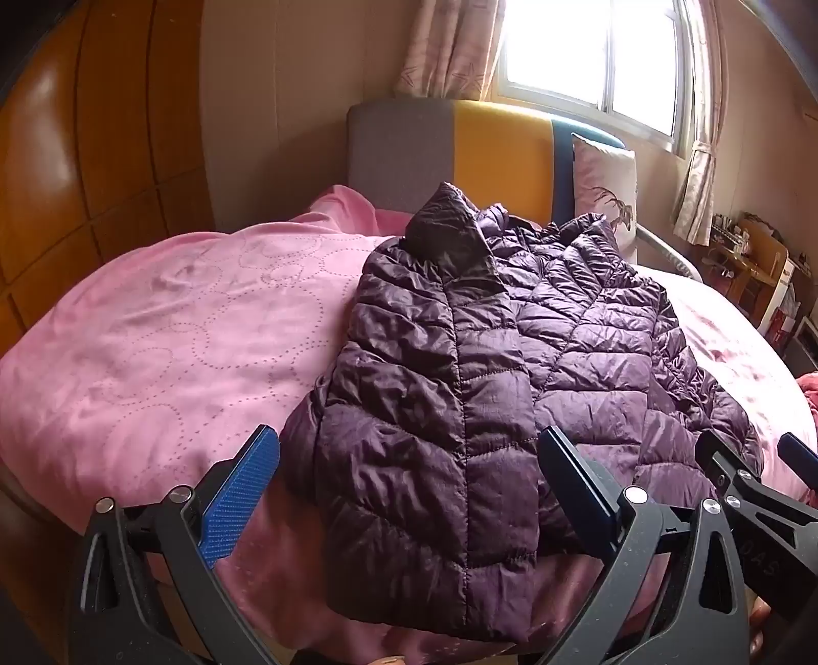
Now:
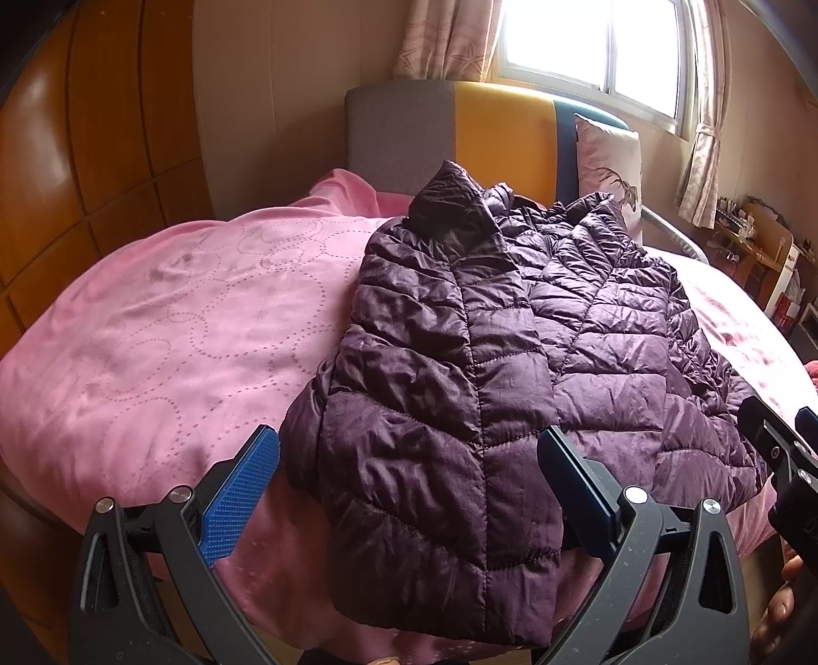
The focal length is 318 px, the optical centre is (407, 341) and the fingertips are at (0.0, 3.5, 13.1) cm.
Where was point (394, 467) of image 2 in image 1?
[385, 474]
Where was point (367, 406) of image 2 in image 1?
[361, 418]
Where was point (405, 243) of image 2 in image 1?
[400, 264]
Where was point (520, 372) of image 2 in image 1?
[503, 388]
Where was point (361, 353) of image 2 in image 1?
[357, 368]
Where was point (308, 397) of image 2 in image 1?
[305, 409]
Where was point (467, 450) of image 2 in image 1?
[451, 459]
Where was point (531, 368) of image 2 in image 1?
[513, 385]
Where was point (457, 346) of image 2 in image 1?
[446, 364]
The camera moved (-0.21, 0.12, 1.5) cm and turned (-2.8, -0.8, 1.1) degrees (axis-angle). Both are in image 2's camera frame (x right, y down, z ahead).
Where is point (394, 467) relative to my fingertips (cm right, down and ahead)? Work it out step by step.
In image 1: (385, 474)
Lens distortion: too large to triangulate
Depth ≈ 14.2 cm
Right of the camera ≈ -0.6 cm
Down from the camera ≈ 6.0 cm
From the fingertips = (right, down, depth) - fingertips = (-0.6, 6.0, 14.2) - (0.0, 3.5, 13.1) = (-0.6, 2.5, 1.1) cm
Between the fingers? no
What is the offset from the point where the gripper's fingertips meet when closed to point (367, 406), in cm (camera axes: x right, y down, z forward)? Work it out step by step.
In image 1: (361, 418)
Lens distortion: small
Without the rotation = (361, 418) rotated by (2.8, 0.8, -1.1) degrees = (367, 402)
Disparity in y = 402 - 406 = -4 px, too small to triangulate
Depth ≈ 17.4 cm
Right of the camera = (x - centre x) × depth / focal length = (367 - 407) × 17.4 / 318 = -2.2 cm
Down from the camera = (y - centre y) × depth / focal length = (406 - 341) × 17.4 / 318 = 3.6 cm
From the fingertips = (right, down, depth) - fingertips = (-2.2, 3.6, 17.4) - (0.0, 3.5, 13.1) = (-2.2, 0.1, 4.3) cm
Between the fingers? no
